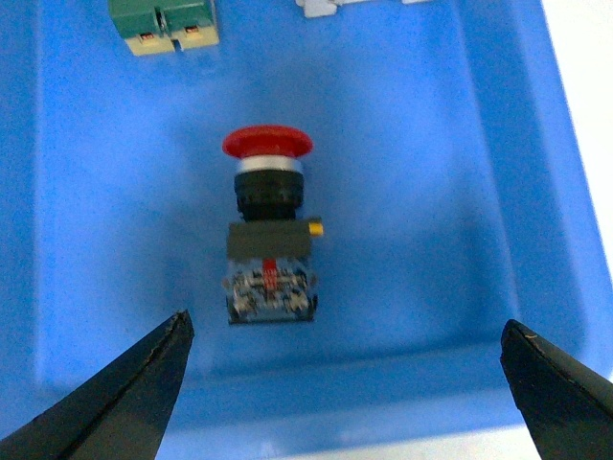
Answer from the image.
Operator: distance camera the spot at pixel (55, 244)
Answer in centimeters.
Robot: 17.7 cm
Operator: The spot at pixel (504, 169) and the spot at pixel (459, 323): distance (centimeters)?
Robot: 7.5 cm
Operator: What's the depth to the spot at pixel (582, 327) (centimeters)?
Robot: 14.4 cm
